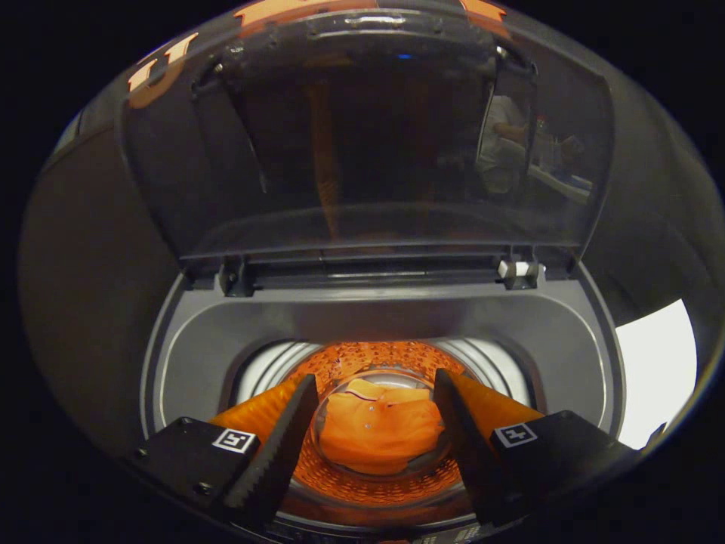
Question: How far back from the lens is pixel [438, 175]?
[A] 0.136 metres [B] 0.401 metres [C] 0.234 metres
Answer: A

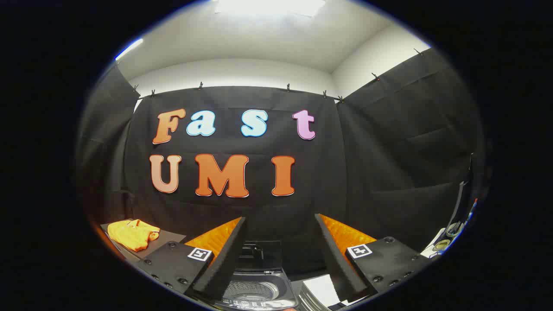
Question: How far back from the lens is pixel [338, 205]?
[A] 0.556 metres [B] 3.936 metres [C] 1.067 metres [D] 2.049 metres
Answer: C

